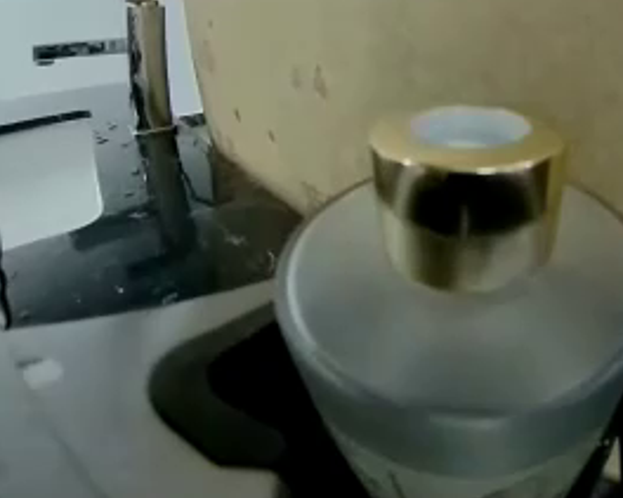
### Give me the direct distance from the spot at pixel column 213, row 182 to the faucet at column 145, row 53.
1) 10 cm
2) 20 cm
3) 39 cm
2)

### How far is the faucet at column 145, row 53 from where the picture was taken?
1) 38 cm
2) 18 cm
1)

### Length of the straight line joining the spot at pixel column 201, row 166 and the spot at pixel column 234, row 239?
1) 13 cm
2) 8 cm
1)

### Which one is farther, camera-wise: the spot at pixel column 213, row 182 or the spot at pixel column 234, row 239?
1) the spot at pixel column 234, row 239
2) the spot at pixel column 213, row 182
2)

